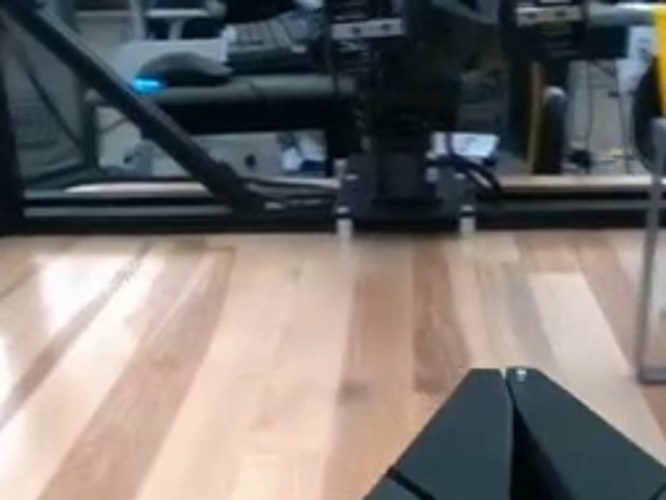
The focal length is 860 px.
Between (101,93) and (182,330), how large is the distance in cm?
25.5

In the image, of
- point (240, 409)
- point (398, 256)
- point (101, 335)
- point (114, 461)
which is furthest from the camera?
point (398, 256)

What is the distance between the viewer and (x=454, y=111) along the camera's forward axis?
0.726 metres

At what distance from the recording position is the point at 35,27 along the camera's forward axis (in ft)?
2.389

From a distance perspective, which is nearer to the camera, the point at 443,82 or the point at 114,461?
the point at 114,461

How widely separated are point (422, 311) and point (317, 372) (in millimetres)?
110

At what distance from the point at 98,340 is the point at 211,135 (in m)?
0.625

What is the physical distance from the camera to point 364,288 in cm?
64.6

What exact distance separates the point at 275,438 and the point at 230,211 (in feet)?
1.181

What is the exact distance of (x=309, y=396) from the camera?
496 mm

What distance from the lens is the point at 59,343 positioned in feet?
1.902

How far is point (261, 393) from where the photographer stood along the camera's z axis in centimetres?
49.9

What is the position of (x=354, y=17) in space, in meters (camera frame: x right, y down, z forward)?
(0.016, -0.156, 0.578)

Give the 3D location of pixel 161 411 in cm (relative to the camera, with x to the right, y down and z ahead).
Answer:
(-9.4, 9.0, 48.6)

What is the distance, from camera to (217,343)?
568 mm

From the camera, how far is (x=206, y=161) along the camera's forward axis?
2.509 ft

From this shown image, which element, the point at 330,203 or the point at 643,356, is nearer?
the point at 643,356

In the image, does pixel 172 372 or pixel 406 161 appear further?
pixel 406 161

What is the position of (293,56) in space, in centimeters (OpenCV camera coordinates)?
(-5.2, -27.0, 120.9)

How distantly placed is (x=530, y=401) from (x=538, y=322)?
49.9 centimetres

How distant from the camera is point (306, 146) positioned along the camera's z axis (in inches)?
47.27

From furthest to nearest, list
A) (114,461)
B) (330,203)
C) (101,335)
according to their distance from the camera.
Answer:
(330,203)
(101,335)
(114,461)

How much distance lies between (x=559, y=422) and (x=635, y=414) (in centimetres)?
40.2
